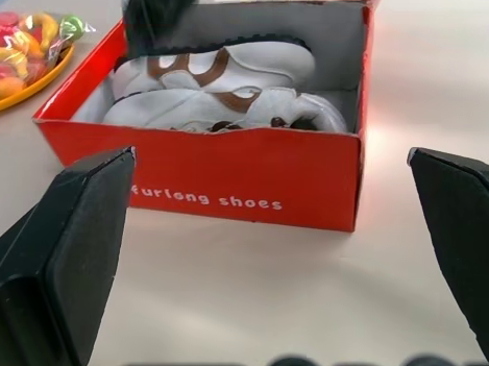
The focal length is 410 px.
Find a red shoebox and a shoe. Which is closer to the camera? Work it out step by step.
Red shoebox: pixel (283, 176), depth ~ 22.6 cm
Shoe: pixel (188, 110), depth ~ 26.5 cm
Comparison: 22.6 < 26.5
Closer to the camera: red shoebox
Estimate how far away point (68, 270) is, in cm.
6.3
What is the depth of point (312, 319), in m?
0.216
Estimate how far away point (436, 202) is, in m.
0.092
